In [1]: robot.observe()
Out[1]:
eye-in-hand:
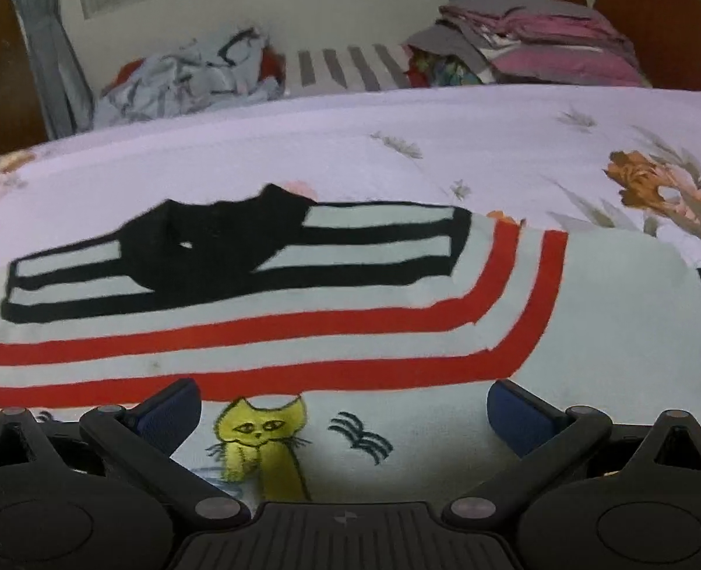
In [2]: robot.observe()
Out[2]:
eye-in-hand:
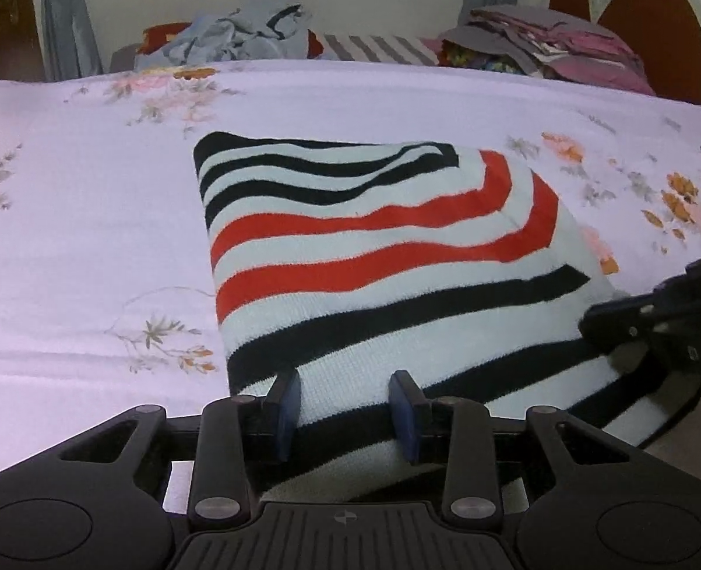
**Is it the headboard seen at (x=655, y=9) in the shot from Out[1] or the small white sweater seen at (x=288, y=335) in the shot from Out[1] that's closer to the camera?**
Going with the small white sweater.

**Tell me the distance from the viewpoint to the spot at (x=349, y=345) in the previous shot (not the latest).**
Around 245 millimetres.

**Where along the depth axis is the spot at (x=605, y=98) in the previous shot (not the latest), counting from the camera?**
Roughly 479 millimetres.

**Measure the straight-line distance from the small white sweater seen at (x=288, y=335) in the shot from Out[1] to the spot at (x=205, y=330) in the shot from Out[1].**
I'd say 55 millimetres.

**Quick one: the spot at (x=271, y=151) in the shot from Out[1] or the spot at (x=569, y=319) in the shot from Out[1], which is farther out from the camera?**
The spot at (x=271, y=151) in the shot from Out[1], it's more distant.

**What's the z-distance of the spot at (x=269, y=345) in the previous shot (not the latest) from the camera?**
Looks like 251 millimetres.

